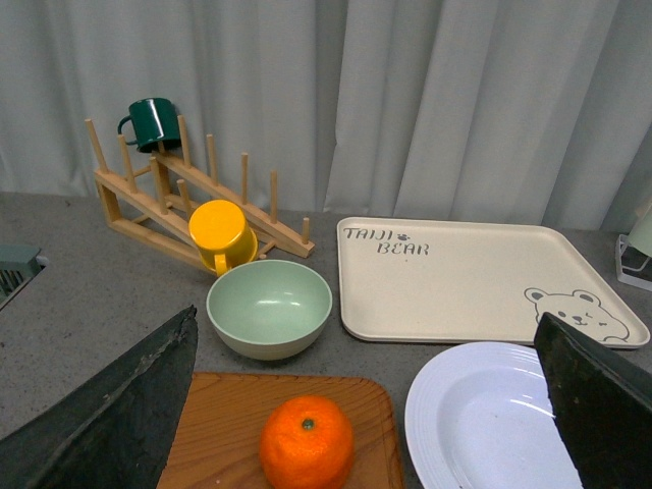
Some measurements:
Compared with the fingertips, the orange sits off to the side by 2.4 cm left.
To face the plate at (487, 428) head-on, the hand should translate 14.7 cm right and 27.8 cm down.
To bring the jaws onto the orange vertically in the wrist view, the gripper should travel 19.9 cm down.
The fingertips would draw level with the orange after a forward move of 10.5 cm.
From the lens, the plate is about 39.2 cm away.
